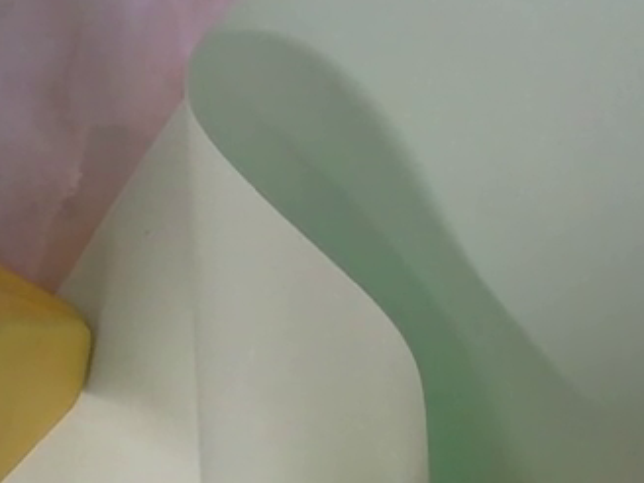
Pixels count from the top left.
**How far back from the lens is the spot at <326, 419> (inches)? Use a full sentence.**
The spot at <326, 419> appears at a camera distance of 4.2 inches.

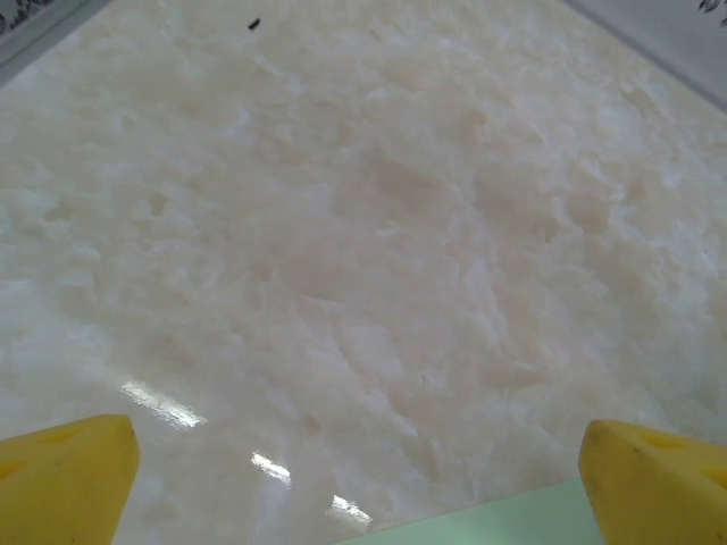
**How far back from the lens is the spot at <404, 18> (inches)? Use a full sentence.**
The spot at <404, 18> appears at a camera distance of 13.6 inches.

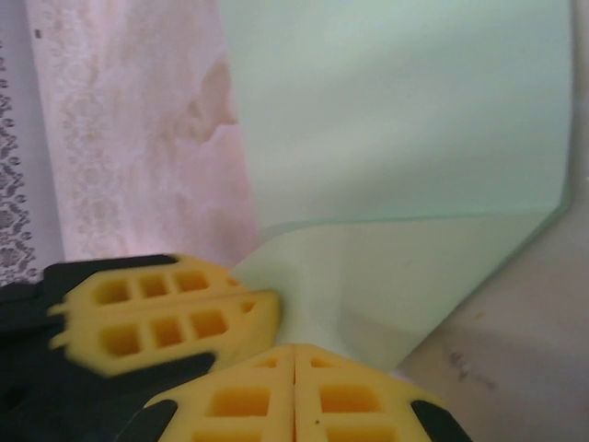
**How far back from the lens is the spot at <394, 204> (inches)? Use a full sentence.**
The spot at <394, 204> appears at a camera distance of 3.4 inches.

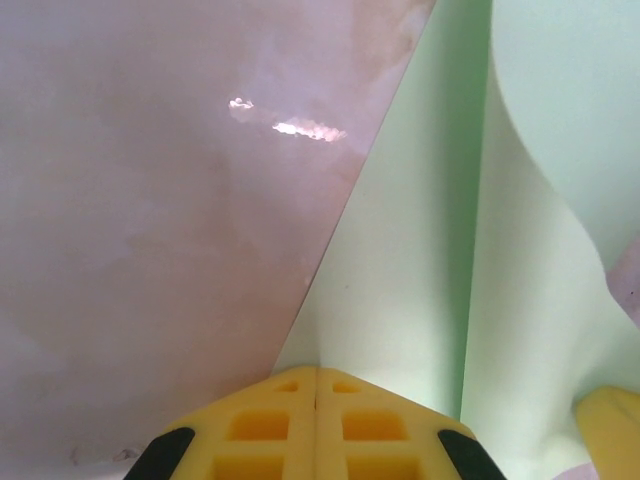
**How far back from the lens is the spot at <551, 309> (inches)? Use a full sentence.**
The spot at <551, 309> appears at a camera distance of 3.7 inches.

